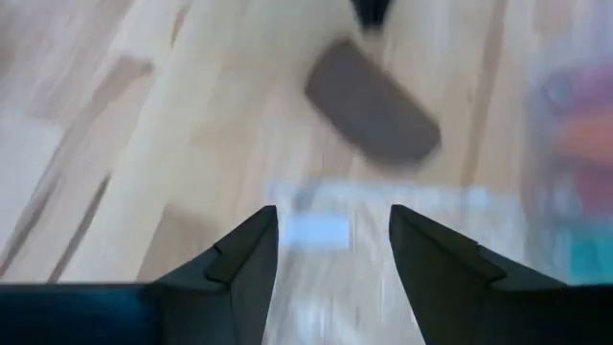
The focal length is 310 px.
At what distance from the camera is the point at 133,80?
0.243m

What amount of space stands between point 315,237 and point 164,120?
0.147 metres

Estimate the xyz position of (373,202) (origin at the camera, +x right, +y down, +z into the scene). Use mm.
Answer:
(54, 26, 247)

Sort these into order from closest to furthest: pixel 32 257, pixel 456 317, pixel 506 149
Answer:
pixel 456 317 < pixel 32 257 < pixel 506 149

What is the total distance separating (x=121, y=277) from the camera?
0.690ft

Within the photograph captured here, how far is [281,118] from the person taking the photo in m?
0.252

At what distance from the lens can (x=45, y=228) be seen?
0.210m

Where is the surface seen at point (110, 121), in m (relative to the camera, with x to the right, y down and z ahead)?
(-0.147, -0.037, 0.233)

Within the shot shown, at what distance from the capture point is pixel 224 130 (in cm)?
24.4

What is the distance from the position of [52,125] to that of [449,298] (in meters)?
0.278

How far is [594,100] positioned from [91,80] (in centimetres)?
39.5

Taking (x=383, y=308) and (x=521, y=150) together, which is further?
(x=521, y=150)

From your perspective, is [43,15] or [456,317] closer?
[456,317]

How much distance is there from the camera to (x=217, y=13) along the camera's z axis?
264 mm

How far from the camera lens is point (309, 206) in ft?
0.787

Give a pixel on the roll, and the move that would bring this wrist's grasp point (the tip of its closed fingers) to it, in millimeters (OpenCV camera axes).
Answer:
(372, 114), offset (47, -66, 154)

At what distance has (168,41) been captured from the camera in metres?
0.253

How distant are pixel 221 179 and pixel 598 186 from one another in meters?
0.283
